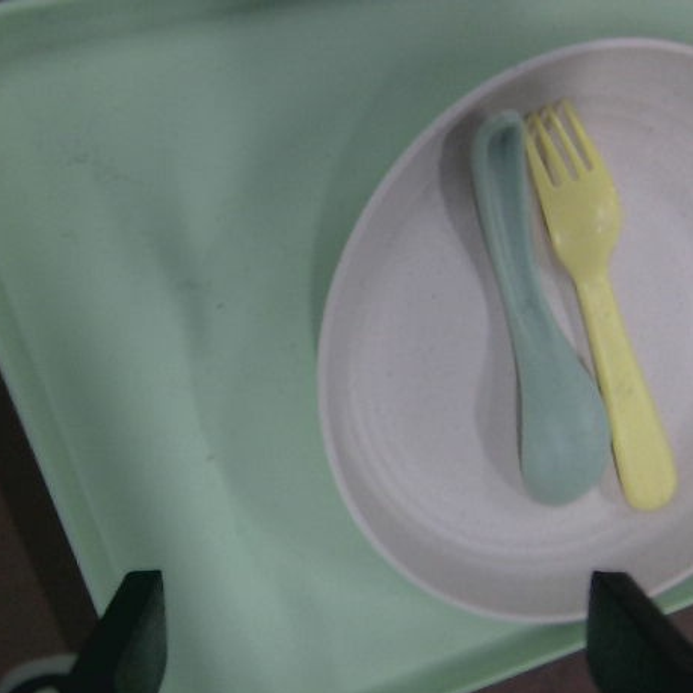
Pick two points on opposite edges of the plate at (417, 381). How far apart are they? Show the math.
Real span ≈ 19.7 cm
Opposite edges: (550, 53), (550, 621)
Span in pixels = 621 - 53 = 568 px
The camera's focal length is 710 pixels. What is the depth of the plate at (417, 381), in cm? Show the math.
Distance from the camera = focal length · real span / span in pixels = 710 · 19.7 / 568 = 24.6 cm
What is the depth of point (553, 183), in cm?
22.6
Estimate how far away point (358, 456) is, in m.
0.242
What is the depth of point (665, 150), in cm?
24.9
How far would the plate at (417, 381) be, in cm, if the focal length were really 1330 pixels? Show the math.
Distance from the camera = focal length · real span / span in pixels = 1330 · 19.7 / 568 = 46.1 cm
